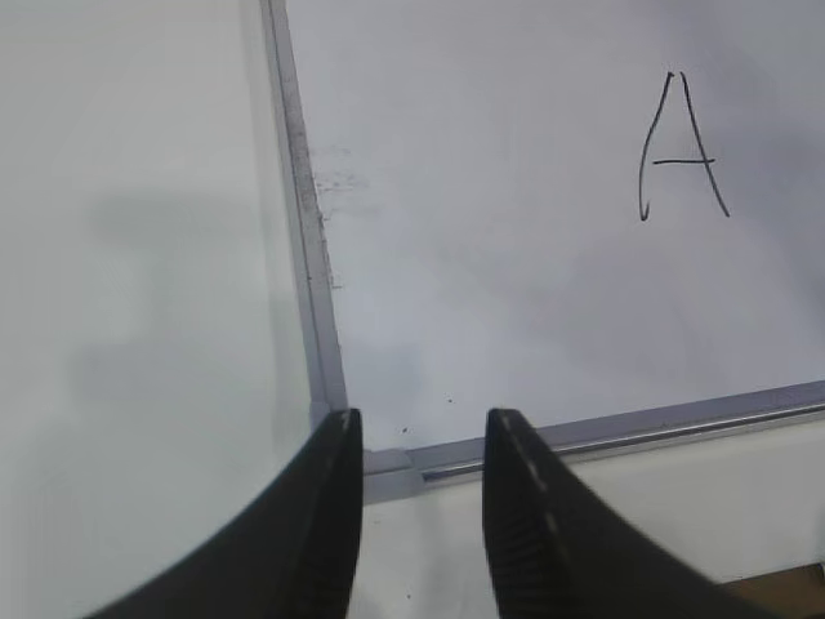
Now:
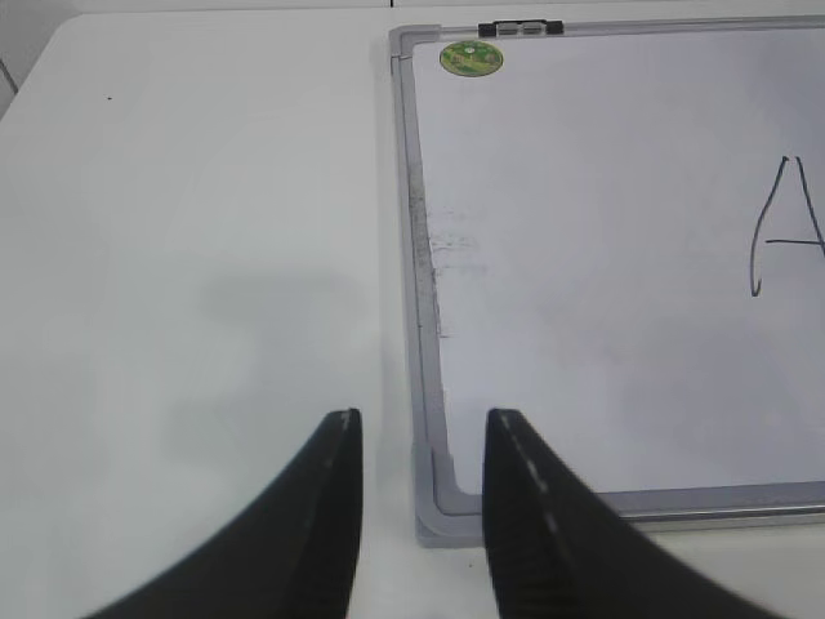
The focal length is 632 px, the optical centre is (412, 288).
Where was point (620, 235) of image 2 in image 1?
[513, 164]
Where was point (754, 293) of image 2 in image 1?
[643, 217]
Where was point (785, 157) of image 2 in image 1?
[670, 73]
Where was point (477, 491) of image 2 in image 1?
[380, 448]
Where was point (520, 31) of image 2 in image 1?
out of view
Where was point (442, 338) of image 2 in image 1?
[334, 289]
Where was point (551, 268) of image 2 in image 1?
[444, 204]
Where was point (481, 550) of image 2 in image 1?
[387, 506]
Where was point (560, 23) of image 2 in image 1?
out of view
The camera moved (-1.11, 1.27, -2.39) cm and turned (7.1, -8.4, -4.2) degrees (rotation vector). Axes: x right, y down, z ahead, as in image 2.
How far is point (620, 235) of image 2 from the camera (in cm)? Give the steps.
Same point in image 1: (513, 164)
Lens distortion: small
Without the rotation = (513, 164) rotated by (-7.1, 8.4, 4.2) degrees = (615, 252)
Shift in y = 252 − 235 = 17 px
Pixels from centre = 252 − 288 = -36 px
Depth = (focal length × move down − pixels from centre × move ahead) ÷ shift = (632 × 1.27 − (-36) × (-2.39)) ÷ 17 = (802.64 − 86.04) ÷ 17 = 716.6 ÷ 17 = 42.2 cm
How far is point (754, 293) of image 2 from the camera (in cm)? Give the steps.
Same point in image 1: (643, 217)
Lens distortion: small
Without the rotation = (643, 217) rotated by (-7.1, 8.4, 4.2) degrees = (755, 315)
Shift in y = 315 − 293 = 22 px
Pixels from centre = 315 − 288 = 27 px
Depth = (focal length × move down − pixels from centre × move ahead) ÷ shift = (632 × 1.27 − 27 × (-2.39)) ÷ 22 = (802.64 − (-64.53)) ÷ 22 = 867.17 ÷ 22 = 39.4 cm
